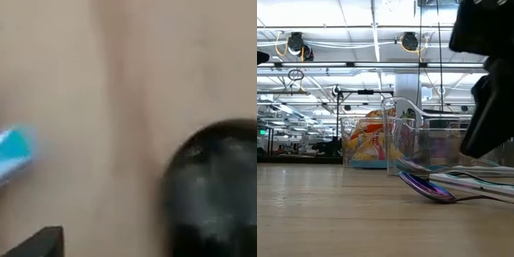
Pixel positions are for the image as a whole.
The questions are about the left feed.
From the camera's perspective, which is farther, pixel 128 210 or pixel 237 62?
pixel 237 62

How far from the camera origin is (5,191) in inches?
5.57

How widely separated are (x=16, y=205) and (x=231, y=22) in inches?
3.75

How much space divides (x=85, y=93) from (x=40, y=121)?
0.017 meters

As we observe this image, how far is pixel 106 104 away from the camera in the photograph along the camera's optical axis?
15.4 cm

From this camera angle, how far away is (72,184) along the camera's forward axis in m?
0.145

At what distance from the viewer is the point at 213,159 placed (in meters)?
0.144

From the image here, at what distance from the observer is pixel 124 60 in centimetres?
16.0

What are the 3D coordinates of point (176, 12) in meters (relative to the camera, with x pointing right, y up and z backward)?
(0.016, 0.040, -0.168)

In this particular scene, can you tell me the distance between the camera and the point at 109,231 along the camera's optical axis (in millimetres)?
141

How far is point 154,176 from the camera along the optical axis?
148mm

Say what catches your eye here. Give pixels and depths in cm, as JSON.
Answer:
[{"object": "black spoon", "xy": [222, 196], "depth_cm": 13.9}]

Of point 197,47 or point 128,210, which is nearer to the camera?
point 128,210

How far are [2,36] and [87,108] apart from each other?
0.124 feet

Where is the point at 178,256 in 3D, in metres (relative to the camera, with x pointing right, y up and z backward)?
(0.014, -0.037, -0.137)

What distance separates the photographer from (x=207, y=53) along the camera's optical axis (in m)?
0.164
